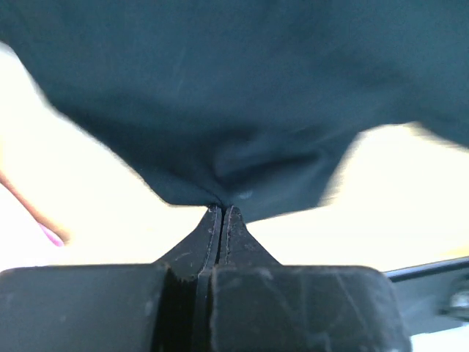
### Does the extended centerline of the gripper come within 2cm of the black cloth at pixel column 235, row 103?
yes

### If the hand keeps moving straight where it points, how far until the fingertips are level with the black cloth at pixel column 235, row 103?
0.082m

